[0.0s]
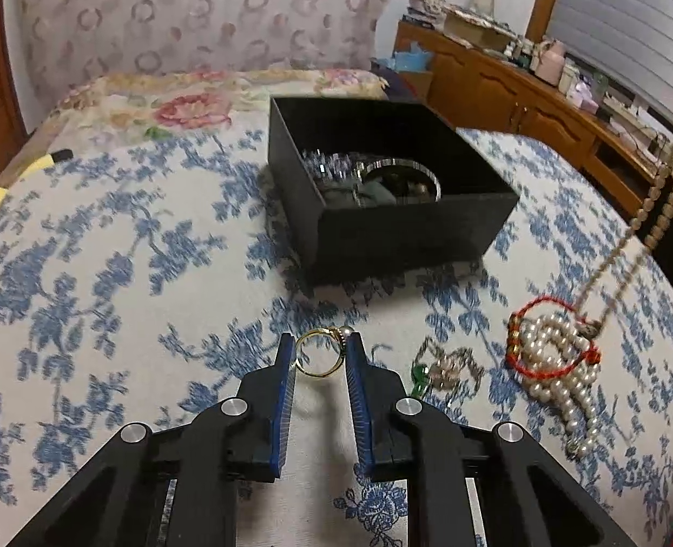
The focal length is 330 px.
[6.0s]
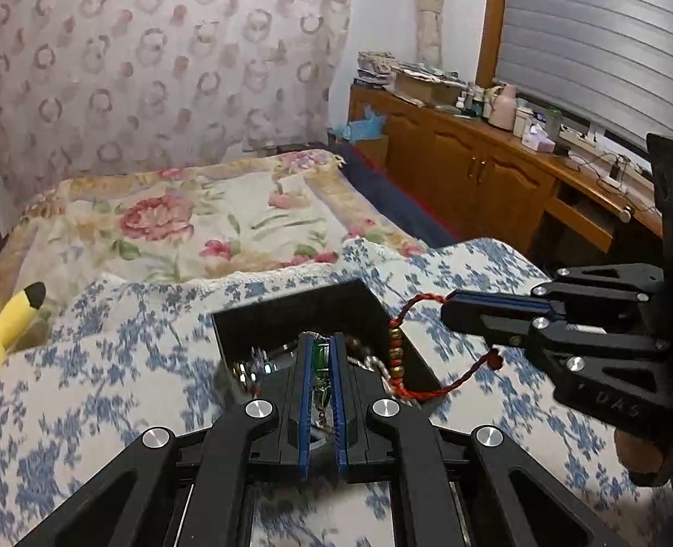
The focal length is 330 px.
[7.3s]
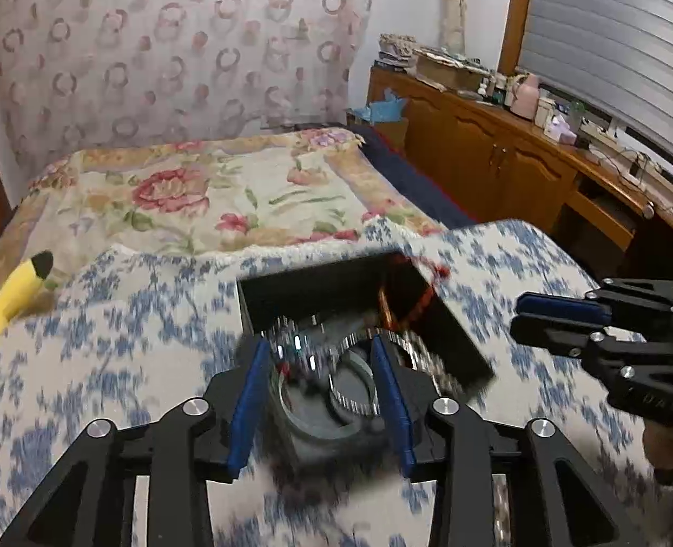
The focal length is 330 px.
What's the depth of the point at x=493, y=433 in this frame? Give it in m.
Approximately 0.071 m.

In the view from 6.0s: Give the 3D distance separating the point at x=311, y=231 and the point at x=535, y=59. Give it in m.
Straight line: 1.609 m.

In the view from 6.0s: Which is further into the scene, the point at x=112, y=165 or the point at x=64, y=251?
Farther: the point at x=112, y=165

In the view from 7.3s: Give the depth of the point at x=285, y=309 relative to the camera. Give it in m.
It's roughly 0.241 m from the lens.

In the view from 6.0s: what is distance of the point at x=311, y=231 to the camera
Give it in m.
0.951 m, roughly.

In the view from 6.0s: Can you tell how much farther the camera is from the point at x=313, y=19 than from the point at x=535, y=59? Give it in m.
That's about 0.289 m.

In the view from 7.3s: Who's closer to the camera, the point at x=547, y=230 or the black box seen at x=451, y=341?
The black box seen at x=451, y=341 is the nearer one.

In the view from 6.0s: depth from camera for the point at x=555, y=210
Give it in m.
Estimated at 1.114 m.

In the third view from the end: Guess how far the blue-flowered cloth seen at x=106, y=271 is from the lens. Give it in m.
The camera is 0.161 m from the blue-flowered cloth seen at x=106, y=271.

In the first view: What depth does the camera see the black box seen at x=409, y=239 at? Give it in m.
Somewhere near 0.171 m.

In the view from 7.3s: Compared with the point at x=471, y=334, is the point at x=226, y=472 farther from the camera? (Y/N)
N

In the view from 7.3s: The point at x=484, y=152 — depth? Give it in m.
About 1.390 m from the camera.

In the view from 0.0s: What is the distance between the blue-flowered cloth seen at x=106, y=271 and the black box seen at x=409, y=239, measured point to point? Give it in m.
Around 0.173 m.

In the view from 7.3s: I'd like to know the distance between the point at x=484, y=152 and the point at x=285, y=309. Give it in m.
~1.491 m

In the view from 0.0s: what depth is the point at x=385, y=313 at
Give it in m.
That's 0.177 m.

